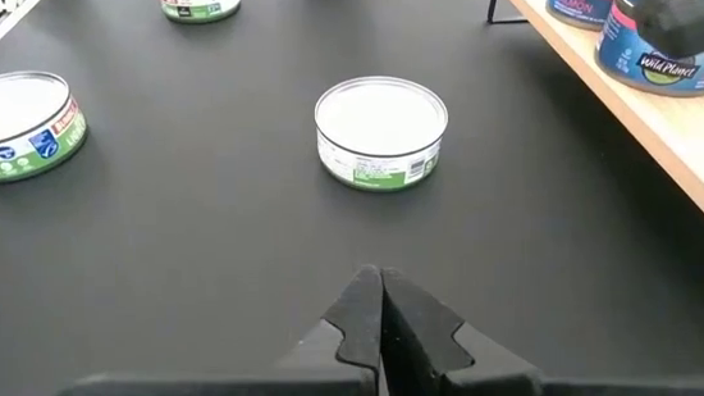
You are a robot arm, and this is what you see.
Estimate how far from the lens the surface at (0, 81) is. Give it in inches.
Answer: 11.5 inches
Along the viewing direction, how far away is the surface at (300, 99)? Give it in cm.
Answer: 34.0 centimetres
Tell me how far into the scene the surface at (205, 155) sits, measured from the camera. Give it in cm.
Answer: 29.1 centimetres
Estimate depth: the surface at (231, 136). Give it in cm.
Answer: 30.6 centimetres
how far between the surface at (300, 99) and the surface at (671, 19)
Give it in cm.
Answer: 24.3 centimetres
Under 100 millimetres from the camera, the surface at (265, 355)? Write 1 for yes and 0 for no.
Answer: 0
